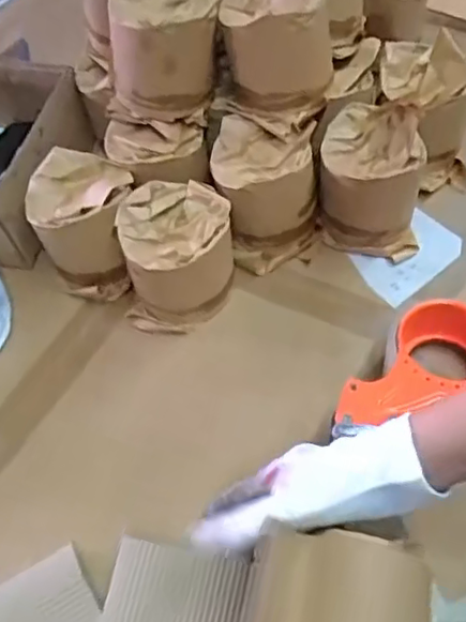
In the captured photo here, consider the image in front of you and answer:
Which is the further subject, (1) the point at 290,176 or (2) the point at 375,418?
(1) the point at 290,176

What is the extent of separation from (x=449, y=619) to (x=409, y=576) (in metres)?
0.089

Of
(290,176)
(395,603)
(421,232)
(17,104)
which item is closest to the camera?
(395,603)

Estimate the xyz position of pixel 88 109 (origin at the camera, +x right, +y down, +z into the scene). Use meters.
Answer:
(-0.151, -0.211, 0.701)

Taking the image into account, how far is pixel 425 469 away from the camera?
1.221ft

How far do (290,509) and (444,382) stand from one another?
16.7 cm

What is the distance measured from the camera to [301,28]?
54.0 centimetres

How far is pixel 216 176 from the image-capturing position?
23.24 inches

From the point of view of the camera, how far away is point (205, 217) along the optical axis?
1.840ft

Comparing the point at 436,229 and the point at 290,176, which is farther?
the point at 436,229

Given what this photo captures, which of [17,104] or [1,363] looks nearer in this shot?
[1,363]

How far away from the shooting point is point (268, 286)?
621 millimetres

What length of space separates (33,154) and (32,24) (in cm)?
50.1

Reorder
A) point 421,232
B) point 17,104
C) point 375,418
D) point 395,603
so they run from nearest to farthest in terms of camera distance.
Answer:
point 395,603, point 375,418, point 421,232, point 17,104

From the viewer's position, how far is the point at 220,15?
1.932ft

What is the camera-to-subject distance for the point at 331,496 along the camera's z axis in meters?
0.380

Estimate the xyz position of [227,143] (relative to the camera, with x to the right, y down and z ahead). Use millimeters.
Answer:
(-5, -155, 613)

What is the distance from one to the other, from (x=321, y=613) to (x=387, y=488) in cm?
7.9

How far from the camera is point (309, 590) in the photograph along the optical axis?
0.371 metres

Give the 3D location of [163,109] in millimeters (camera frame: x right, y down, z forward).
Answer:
(-64, -186, 612)

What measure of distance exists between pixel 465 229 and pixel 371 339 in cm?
17.5

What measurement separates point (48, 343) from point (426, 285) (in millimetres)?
363

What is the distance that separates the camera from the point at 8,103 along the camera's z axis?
0.759 metres
